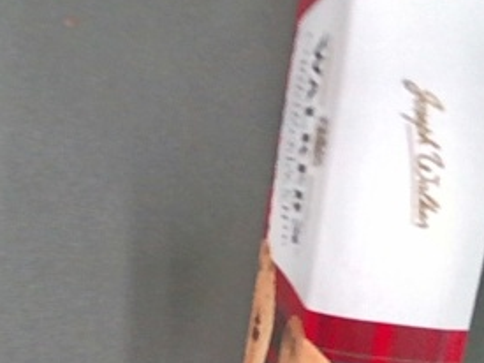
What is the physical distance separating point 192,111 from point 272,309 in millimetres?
74

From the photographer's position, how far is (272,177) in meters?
0.231

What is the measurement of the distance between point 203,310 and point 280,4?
0.346 ft

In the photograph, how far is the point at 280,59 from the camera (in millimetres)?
228

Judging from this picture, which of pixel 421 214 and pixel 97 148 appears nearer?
pixel 421 214

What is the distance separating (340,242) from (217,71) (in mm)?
101

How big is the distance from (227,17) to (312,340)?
12.1 cm

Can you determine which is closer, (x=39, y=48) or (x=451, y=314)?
(x=451, y=314)

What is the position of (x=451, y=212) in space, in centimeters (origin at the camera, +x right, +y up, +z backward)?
(4.4, -0.7, -14.4)

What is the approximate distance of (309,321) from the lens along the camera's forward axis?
0.147 metres

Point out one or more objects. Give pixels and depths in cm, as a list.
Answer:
- red cookie box (382, 284): 14.4 cm

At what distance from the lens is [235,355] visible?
0.772 feet

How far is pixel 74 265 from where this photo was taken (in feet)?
0.756

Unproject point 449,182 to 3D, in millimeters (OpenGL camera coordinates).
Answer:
(44, 0, -143)

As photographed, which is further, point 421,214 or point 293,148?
point 293,148

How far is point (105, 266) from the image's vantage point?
0.758 ft

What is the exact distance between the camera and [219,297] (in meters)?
0.233

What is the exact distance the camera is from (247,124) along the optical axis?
0.753ft
